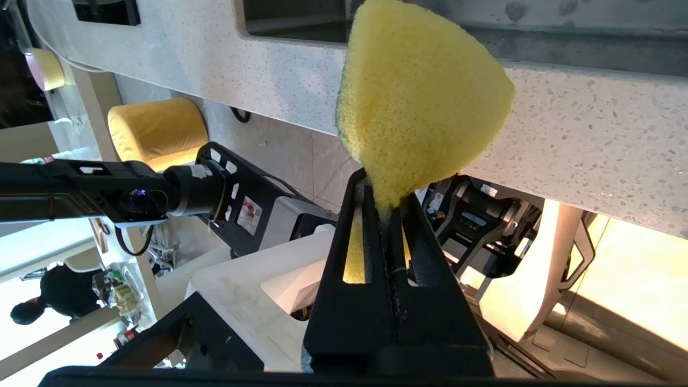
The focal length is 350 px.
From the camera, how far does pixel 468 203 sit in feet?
3.379

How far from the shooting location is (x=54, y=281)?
9.833 ft

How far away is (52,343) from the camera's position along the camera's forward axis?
2952mm

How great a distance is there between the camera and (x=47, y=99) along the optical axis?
3.831 ft

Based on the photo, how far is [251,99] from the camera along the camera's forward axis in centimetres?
48.3

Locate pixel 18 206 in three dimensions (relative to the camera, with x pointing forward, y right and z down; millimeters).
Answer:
(390, -373, 9)

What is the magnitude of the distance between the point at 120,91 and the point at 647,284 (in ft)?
11.310

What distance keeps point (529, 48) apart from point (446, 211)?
0.742 meters

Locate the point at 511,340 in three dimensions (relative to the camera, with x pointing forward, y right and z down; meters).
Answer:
(1.075, 0.524, 0.446)

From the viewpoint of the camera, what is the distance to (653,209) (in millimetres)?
244

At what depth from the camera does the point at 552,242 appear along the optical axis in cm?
88.0

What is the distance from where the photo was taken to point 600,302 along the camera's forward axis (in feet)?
3.573

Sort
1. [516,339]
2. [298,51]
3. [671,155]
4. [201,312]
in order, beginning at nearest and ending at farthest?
[671,155]
[201,312]
[298,51]
[516,339]

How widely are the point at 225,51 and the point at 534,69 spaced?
399 mm

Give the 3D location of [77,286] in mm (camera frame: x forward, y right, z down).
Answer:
(3118, -2442, 799)

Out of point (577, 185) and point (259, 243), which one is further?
point (259, 243)

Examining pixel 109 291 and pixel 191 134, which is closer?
pixel 109 291

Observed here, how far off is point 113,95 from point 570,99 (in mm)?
3311

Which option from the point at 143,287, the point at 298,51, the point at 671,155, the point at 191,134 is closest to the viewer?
the point at 671,155

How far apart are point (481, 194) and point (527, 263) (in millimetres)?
225

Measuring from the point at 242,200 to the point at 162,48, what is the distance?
11.69 inches

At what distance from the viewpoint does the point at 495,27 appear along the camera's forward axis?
0.434m

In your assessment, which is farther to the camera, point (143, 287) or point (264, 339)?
point (143, 287)
